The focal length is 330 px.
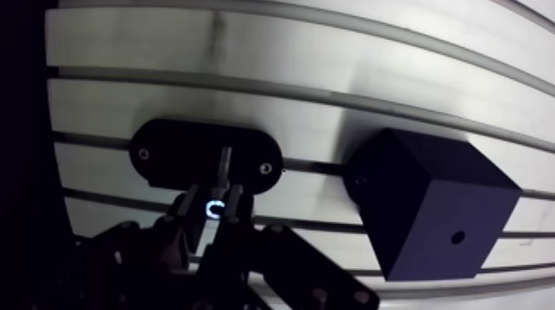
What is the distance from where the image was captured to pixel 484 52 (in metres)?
0.192

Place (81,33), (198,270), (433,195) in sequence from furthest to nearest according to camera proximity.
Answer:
(81,33), (433,195), (198,270)

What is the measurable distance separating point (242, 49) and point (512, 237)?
1.039ft

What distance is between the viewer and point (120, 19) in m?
0.177

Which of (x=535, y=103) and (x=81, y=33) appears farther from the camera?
(x=535, y=103)

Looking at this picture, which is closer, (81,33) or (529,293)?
(81,33)

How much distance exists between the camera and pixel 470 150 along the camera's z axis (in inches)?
8.04

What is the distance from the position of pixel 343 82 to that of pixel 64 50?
188 millimetres

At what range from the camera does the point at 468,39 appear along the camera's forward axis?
0.188m

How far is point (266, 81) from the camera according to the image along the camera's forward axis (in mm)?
205

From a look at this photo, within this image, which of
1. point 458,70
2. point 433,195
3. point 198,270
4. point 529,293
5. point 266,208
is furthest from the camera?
point 529,293

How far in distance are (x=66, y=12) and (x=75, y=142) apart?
96 mm

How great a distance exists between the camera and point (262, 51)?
192 millimetres

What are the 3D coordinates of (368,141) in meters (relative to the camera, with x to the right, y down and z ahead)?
(0.062, -0.010, 0.221)

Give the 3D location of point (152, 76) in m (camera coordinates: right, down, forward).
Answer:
(-0.082, -0.052, 0.201)

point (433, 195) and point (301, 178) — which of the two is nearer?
point (433, 195)

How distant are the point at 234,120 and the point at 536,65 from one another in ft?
0.785

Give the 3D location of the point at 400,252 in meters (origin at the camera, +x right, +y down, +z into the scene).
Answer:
(0.071, 0.055, 0.173)

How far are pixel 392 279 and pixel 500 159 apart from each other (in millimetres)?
146

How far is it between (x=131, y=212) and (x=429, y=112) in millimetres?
237

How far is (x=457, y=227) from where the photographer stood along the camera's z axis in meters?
0.169

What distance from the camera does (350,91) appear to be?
20.4 centimetres

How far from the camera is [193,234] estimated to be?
144 millimetres
